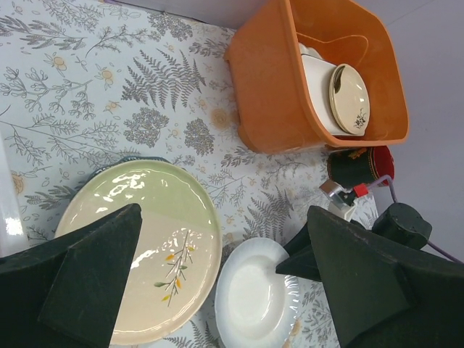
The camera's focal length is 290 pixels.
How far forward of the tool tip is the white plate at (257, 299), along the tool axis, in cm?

6.7 centimeters.

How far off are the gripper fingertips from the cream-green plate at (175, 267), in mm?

237 millimeters.

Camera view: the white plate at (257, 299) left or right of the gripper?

Right.

